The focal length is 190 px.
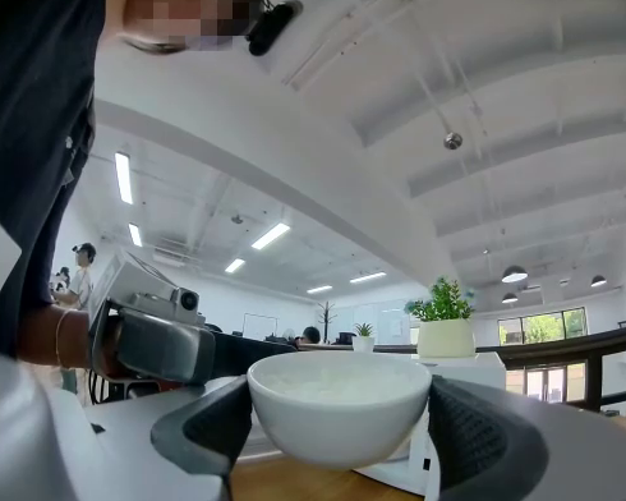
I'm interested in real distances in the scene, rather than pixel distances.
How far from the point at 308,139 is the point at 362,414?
2118 mm

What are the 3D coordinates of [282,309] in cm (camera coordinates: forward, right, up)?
(622.3, -102.8, -194.7)

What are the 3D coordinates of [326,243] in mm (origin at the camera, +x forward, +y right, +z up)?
(4694, 319, 173)

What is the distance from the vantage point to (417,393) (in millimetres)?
65

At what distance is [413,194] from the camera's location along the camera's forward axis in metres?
3.161

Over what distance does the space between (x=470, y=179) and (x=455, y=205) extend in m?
0.660

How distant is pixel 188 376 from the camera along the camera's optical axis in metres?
0.063

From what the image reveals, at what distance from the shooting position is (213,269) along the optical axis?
5771 mm

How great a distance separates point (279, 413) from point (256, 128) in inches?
70.68

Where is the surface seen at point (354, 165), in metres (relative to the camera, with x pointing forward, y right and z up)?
(2.252, 0.476, 1.035)

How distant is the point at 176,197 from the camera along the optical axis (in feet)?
11.936

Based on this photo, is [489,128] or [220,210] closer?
[489,128]

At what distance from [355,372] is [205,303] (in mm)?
6413

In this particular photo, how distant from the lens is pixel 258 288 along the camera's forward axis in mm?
6383

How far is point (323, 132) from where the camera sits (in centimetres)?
203.1

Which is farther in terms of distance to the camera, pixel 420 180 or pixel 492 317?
pixel 492 317

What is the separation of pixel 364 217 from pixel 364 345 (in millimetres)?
1803

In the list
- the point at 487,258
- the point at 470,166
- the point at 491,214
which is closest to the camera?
the point at 470,166

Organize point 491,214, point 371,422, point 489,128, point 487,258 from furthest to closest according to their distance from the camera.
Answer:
point 487,258 > point 491,214 > point 489,128 > point 371,422

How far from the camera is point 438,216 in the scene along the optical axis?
356.3cm

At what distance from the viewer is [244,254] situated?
543.0 centimetres

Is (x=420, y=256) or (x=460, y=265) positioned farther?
(x=460, y=265)

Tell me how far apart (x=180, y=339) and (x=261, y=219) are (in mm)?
4337
